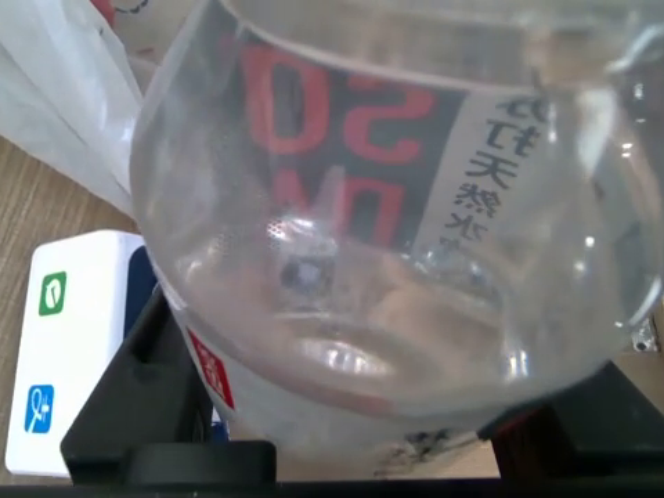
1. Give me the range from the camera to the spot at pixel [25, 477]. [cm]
Along the camera's viewing axis, the spot at pixel [25, 477] is 17.8cm out.
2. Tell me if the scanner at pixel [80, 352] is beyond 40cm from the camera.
No
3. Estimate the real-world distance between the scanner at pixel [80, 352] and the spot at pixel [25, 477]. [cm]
Between the scanner at pixel [80, 352] and the spot at pixel [25, 477], the distance is 6.6cm.
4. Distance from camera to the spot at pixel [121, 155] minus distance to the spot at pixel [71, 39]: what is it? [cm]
The offset in depth of the spot at pixel [121, 155] relative to the spot at pixel [71, 39] is 2.8cm.
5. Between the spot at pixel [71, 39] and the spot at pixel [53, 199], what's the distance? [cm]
distance from the spot at pixel [71, 39] to the spot at pixel [53, 199] is roughly 9.2cm
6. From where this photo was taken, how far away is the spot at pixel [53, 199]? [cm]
The spot at pixel [53, 199] sits 21.0cm from the camera.
